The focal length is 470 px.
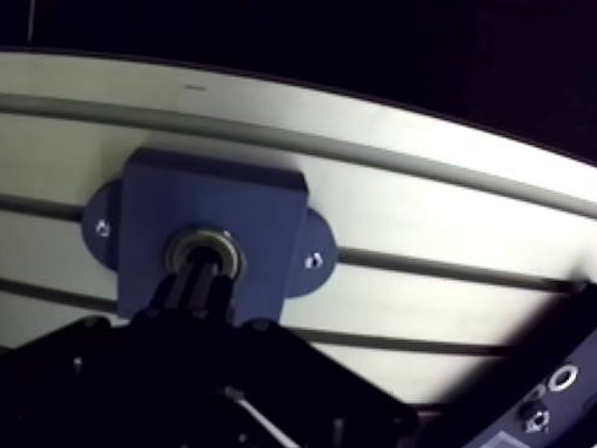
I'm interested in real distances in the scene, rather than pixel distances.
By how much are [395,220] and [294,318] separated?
0.072 metres

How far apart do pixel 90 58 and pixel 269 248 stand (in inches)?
4.46

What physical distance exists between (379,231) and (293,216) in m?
0.054

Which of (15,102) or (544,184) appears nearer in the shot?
(15,102)

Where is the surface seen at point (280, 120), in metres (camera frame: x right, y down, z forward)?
(-0.008, -0.044, 0.198)

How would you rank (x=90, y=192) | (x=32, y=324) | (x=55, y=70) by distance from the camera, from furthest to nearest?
(x=32, y=324)
(x=90, y=192)
(x=55, y=70)

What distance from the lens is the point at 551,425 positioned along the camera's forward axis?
295 mm

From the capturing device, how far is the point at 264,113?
0.644 ft

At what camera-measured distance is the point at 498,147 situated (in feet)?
0.691

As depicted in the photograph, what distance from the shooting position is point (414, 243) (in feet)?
0.749

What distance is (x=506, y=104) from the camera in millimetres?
204

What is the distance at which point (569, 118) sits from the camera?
0.208 meters

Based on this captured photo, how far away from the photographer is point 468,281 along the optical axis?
241mm

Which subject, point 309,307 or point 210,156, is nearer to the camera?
point 210,156

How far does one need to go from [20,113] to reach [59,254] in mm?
73

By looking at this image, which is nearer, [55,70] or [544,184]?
[55,70]

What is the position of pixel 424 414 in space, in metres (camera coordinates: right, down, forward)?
(0.083, 0.124, 0.283)

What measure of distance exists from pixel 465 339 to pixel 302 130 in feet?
0.505

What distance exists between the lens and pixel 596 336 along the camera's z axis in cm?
26.2

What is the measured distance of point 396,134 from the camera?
205mm

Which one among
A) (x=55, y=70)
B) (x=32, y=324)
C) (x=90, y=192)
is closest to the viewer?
(x=55, y=70)

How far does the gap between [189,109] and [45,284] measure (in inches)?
4.77

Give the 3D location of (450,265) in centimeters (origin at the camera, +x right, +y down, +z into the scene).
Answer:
(8.2, 2.2, 24.3)
